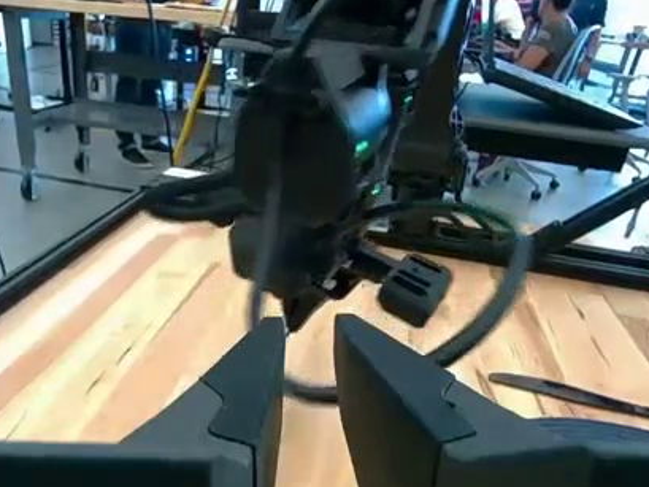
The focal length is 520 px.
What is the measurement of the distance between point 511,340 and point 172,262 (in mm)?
361

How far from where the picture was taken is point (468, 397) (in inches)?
2.80

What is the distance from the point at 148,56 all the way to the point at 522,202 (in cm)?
246.3

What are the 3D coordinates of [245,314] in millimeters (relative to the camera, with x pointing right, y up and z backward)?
(-77, -69, -489)

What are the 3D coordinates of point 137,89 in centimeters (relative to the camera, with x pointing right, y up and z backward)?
(-115.1, 94.7, -305.8)

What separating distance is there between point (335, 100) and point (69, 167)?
328.2 cm

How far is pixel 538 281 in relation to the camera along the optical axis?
646mm

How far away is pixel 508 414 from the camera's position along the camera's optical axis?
0.220ft

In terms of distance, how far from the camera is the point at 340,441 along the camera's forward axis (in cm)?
36.2

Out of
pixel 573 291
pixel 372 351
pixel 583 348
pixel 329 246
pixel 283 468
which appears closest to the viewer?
pixel 372 351

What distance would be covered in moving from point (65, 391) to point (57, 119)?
9.405ft

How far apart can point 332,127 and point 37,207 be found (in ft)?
9.005

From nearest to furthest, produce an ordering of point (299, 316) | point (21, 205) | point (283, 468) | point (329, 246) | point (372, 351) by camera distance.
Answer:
point (372, 351) < point (329, 246) < point (283, 468) < point (299, 316) < point (21, 205)

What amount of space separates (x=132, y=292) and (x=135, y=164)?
2.993 meters

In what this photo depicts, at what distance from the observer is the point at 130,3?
2248 mm

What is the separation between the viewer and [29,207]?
2506 mm

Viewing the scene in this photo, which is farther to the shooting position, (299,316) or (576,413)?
(576,413)

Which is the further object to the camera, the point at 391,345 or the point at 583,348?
the point at 583,348

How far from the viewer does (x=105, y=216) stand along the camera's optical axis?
616mm

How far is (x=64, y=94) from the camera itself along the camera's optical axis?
3.167m

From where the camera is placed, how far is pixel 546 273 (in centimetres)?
66.6

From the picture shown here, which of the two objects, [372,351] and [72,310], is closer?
[372,351]

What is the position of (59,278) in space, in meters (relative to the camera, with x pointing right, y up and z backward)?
(-0.272, -0.036, -0.499)
